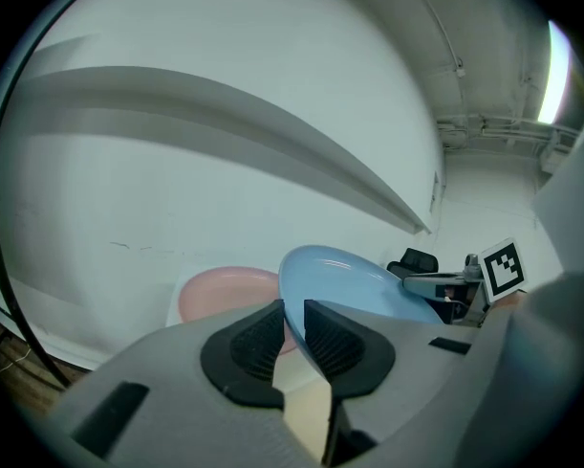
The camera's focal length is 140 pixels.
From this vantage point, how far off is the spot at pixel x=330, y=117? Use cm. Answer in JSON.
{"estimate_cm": 39.5}
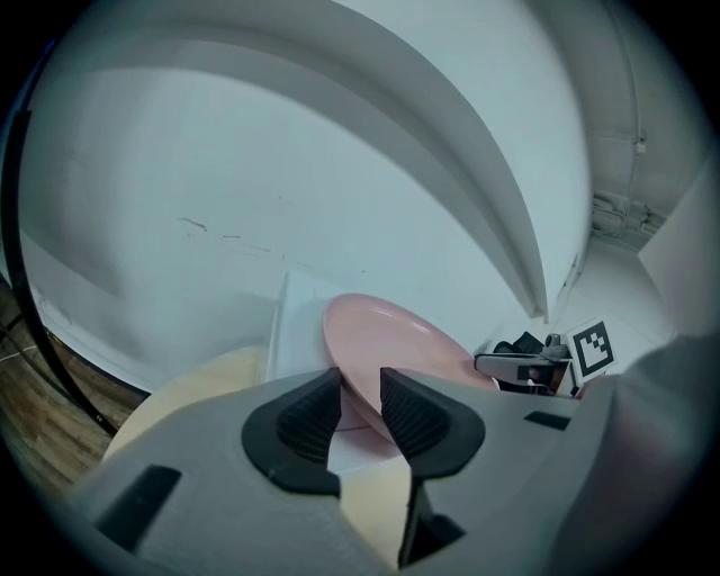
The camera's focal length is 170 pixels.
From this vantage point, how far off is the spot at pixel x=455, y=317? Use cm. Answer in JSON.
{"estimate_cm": 77.0}
